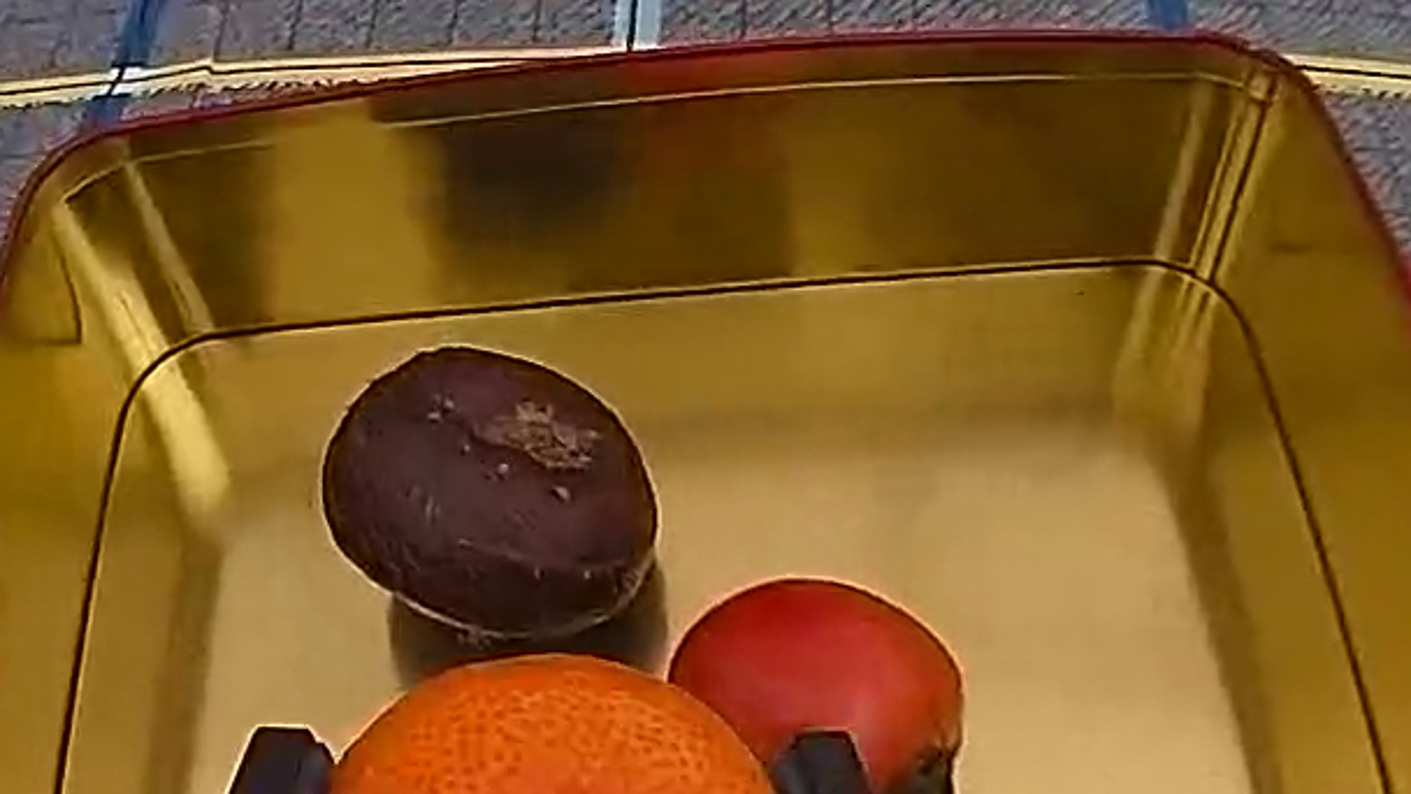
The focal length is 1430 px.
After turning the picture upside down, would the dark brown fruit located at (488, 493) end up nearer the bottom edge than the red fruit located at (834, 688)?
yes
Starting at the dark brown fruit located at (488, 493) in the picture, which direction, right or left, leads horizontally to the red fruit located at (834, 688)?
right
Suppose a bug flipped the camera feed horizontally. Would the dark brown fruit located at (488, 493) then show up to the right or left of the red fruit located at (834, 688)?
right
